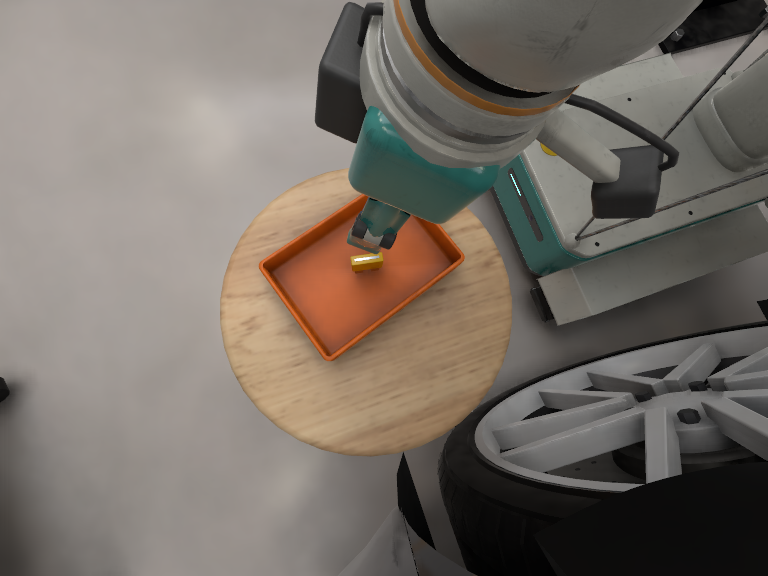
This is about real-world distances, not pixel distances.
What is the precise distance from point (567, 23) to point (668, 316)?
1.019 m

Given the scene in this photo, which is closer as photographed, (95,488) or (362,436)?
(362,436)

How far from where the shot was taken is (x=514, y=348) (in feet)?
2.584

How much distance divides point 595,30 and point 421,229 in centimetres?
28.6

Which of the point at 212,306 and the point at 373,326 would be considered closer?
the point at 373,326

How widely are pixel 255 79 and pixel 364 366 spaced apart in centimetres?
89.9

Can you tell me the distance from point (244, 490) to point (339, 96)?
0.792 m

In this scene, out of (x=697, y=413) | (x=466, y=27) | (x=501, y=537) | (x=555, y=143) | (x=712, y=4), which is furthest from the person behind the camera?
(x=712, y=4)

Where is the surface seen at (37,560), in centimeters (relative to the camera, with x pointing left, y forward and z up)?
(65.9, 64.6, -51.8)

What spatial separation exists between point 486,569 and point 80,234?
99.4 centimetres

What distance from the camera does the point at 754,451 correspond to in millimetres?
322

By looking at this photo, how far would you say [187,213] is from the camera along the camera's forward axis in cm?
80.4

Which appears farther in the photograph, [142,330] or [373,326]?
[142,330]

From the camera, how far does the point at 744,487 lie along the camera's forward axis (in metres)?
0.168

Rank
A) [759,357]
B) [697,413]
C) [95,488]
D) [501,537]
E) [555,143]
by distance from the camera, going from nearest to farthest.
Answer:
[555,143] → [501,537] → [697,413] → [759,357] → [95,488]

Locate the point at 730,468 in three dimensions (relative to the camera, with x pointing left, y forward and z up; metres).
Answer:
(-0.187, 0.184, -0.098)

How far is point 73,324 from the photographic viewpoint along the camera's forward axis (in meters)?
0.736

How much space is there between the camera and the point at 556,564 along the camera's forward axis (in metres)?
0.174

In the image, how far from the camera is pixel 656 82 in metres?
0.778

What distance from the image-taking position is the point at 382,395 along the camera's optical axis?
0.318 meters

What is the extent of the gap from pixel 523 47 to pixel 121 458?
92.6cm

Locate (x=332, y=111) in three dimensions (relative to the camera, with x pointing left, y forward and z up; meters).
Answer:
(0.020, 0.135, 0.070)

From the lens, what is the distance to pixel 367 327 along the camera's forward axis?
0.324m
